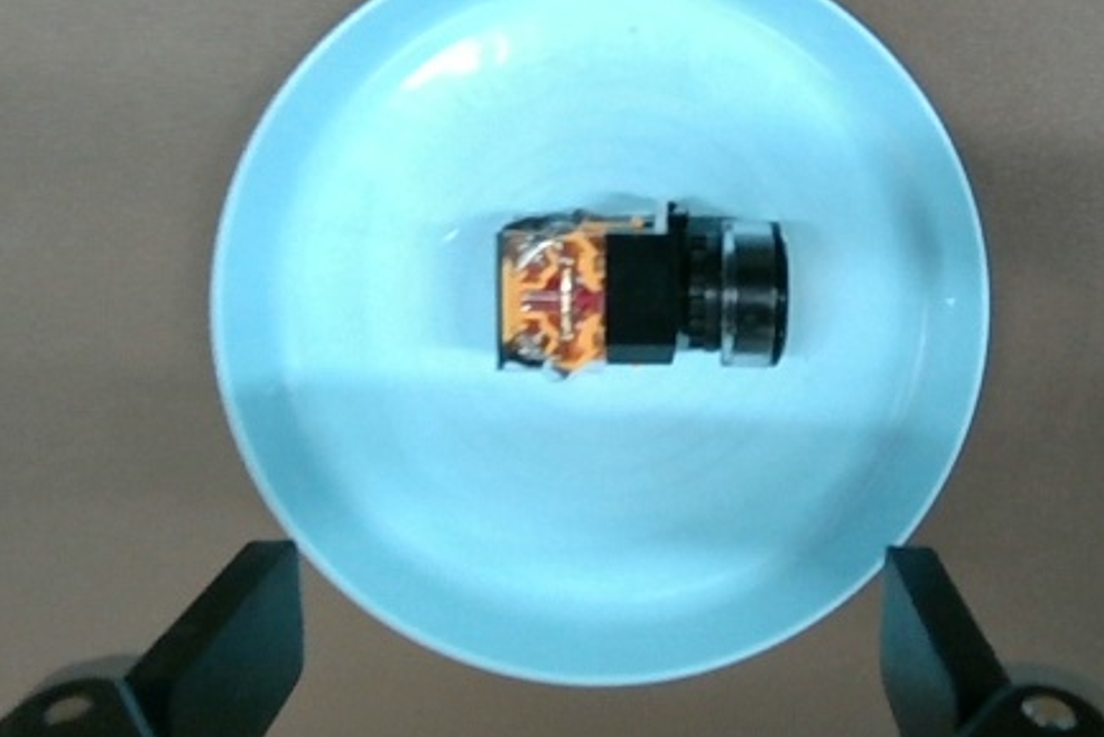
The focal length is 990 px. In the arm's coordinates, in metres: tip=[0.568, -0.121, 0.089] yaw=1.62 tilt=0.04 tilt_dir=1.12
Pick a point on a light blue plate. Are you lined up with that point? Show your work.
Light blue plate: pixel (620, 524)
Going straight down, the gripper lands at: (601, 433)
Offset right in the image ≈ 0.004 m
Offset up in the image ≈ -0.024 m
Image right, in the arm's axes = (cos(yaw), sin(yaw)) = (cos(1.62), sin(1.62)) = (-0.049, 0.999)
Image up, in the arm's axes = (-sin(yaw), cos(yaw)) = (-0.999, -0.049)
Move = offset right * image right + offset up * image up = 0.004 * (-0.049, 0.999) + (-0.024) * (-0.999, -0.049) = (0.024, 0.005) m
Target = tip + move = (0.568, -0.121) + (0.024, 0.005) = (0.592, -0.116) m
Distance to move = sqrt(0.024^2 + 0.005^2) = 0.025 m
Lined up (within 0.02 m)? 0.025 >= 0.02, so no
